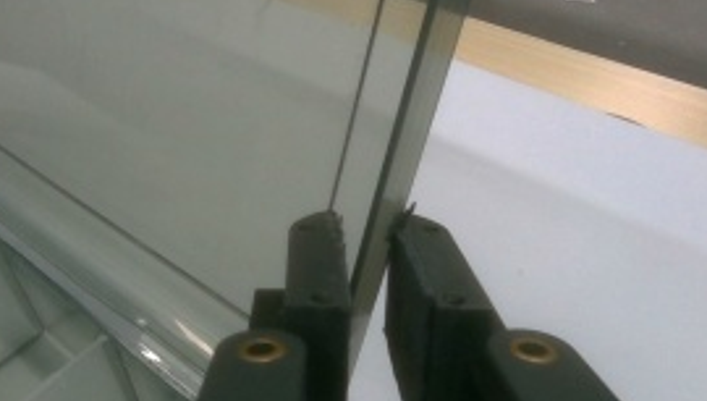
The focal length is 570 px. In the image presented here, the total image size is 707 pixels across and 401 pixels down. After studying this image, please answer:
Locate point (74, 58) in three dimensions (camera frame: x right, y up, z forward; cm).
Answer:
(-7.1, 3.6, 14.1)

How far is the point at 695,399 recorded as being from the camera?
6.70 inches

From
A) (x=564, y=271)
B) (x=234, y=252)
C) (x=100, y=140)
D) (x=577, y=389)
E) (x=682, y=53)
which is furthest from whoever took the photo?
(x=682, y=53)

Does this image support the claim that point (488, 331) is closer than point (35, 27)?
Yes

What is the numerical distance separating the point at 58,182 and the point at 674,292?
0.201m

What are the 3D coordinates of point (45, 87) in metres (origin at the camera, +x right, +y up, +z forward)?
(-0.085, 0.031, 0.153)

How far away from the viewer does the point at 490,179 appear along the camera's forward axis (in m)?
0.240

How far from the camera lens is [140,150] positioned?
13.2 cm

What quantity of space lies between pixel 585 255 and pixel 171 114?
0.513ft

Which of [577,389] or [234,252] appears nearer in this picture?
[577,389]

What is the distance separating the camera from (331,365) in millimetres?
72

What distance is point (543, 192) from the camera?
23.6 cm

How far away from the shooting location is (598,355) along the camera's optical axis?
179mm

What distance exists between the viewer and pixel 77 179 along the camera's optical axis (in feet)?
0.503

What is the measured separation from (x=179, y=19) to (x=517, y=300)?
0.139 metres

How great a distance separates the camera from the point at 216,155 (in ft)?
0.379

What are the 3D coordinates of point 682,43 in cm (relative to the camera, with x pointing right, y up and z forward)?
(100.3, 48.0, 183.9)

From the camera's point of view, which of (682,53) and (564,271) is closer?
(564,271)

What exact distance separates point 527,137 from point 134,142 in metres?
0.184

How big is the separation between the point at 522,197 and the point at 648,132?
82mm

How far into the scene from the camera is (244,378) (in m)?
0.061

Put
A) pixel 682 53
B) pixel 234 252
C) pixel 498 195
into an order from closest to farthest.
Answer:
1. pixel 234 252
2. pixel 498 195
3. pixel 682 53

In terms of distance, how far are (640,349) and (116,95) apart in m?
0.169
